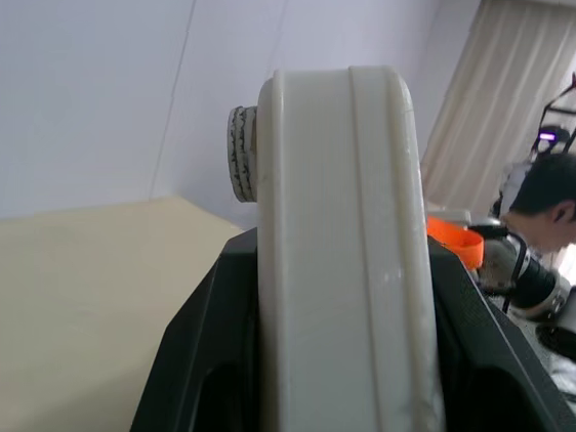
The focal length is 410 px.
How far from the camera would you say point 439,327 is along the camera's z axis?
61 millimetres

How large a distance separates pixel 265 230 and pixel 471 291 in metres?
0.035

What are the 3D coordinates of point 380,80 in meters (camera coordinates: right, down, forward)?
(0.017, -0.025, 0.075)

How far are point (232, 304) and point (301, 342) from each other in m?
0.012

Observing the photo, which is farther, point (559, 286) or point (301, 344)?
point (559, 286)

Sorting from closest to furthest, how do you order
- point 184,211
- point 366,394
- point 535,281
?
point 366,394 < point 535,281 < point 184,211

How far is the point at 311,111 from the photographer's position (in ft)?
0.242

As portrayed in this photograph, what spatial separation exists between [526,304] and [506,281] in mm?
64

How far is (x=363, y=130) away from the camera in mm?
72

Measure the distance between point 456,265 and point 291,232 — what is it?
0.100 ft

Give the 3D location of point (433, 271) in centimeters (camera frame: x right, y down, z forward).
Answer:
(2.5, 1.0, 7.0)

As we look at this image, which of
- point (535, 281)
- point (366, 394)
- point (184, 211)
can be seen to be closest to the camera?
point (366, 394)

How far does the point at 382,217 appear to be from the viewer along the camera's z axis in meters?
0.066

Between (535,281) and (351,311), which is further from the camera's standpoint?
(535,281)

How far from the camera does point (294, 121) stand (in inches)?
2.87

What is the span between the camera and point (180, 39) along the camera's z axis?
0.765 metres

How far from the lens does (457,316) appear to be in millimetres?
60

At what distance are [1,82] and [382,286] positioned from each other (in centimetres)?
64.9

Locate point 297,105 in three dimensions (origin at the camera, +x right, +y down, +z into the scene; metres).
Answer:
(0.002, -0.020, 0.074)

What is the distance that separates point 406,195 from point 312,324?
2.6 cm

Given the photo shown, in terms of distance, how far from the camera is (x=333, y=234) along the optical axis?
0.214 ft

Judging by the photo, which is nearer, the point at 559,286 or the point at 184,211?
the point at 559,286

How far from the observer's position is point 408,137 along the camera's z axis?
0.071 metres
